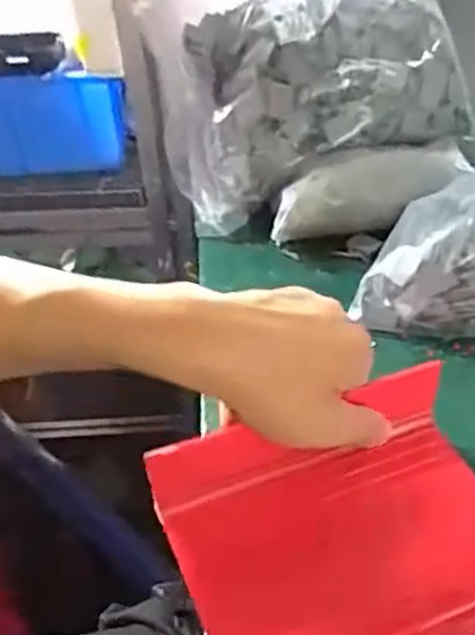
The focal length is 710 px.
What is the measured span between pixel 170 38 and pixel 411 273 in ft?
0.853

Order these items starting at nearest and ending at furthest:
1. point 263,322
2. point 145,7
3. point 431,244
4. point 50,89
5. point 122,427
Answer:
point 263,322
point 431,244
point 145,7
point 50,89
point 122,427

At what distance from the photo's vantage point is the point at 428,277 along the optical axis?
46.4 cm

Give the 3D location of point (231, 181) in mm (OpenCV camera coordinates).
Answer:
(-2, -103, 593)

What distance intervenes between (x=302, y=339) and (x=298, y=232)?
0.850 feet

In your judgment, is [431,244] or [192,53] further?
[192,53]

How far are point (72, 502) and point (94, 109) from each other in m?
0.643

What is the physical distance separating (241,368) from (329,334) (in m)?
0.059

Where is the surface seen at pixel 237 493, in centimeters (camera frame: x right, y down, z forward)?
(0.0, 9.5, 37.7)

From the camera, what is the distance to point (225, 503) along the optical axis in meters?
0.374

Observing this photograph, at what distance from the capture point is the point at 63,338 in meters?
0.317

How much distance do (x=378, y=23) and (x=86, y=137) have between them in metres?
0.263

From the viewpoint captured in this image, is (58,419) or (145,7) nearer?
(145,7)

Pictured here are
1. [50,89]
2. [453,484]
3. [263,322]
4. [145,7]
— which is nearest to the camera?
[263,322]

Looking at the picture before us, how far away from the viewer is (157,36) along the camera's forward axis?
1.887ft

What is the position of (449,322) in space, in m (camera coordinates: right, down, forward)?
(0.142, 0.004, 0.467)

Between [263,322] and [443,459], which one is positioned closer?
[263,322]

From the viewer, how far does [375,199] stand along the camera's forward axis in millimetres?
569

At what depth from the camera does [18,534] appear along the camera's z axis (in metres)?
1.073

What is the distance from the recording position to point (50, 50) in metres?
0.635

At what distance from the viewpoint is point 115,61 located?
614 mm

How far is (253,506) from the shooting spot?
371mm

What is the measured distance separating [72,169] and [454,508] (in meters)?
0.478
